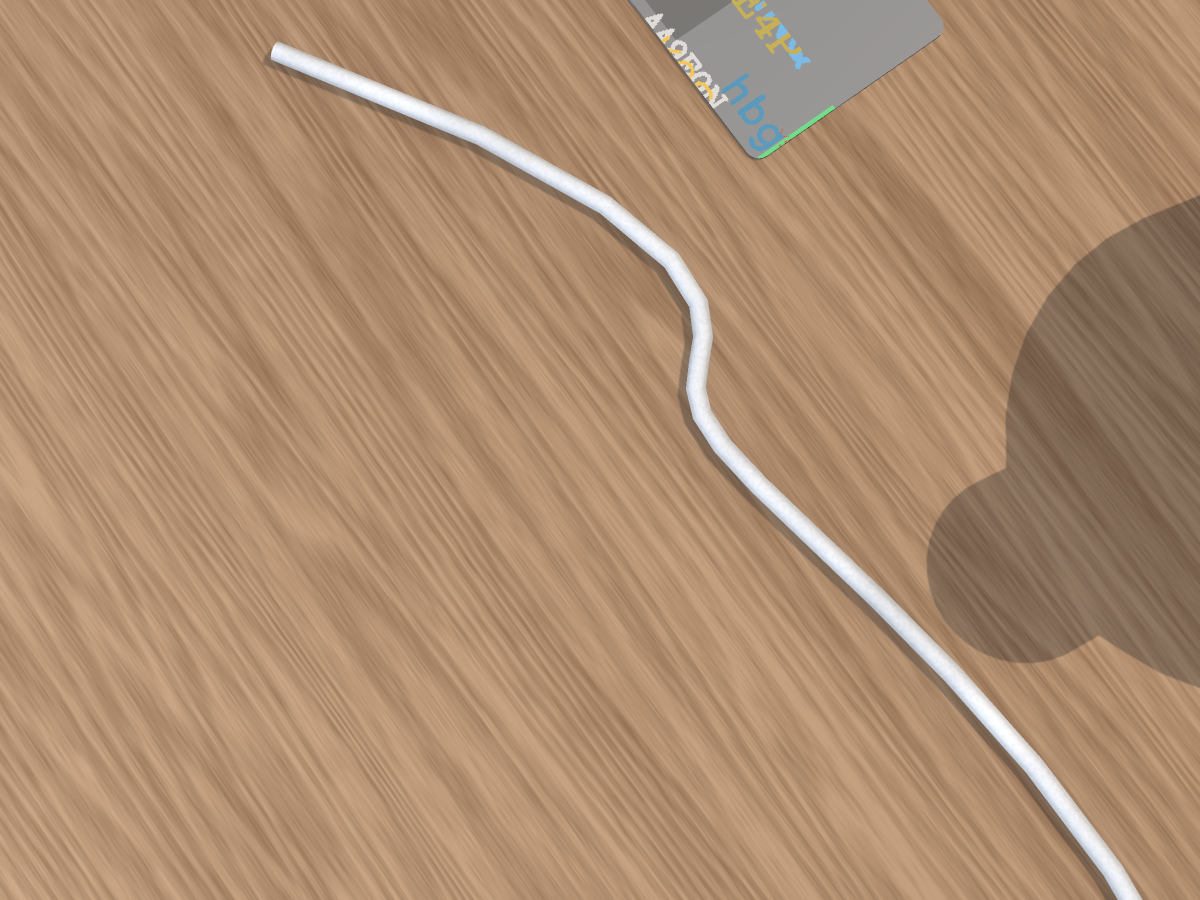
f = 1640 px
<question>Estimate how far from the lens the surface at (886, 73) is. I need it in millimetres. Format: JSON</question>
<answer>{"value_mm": 365}</answer>
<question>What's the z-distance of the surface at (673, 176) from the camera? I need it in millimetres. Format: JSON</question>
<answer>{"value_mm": 361}</answer>
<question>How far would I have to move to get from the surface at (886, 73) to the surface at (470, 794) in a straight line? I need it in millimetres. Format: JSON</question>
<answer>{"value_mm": 182}</answer>
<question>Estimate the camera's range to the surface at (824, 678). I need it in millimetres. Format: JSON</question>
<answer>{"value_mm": 344}</answer>
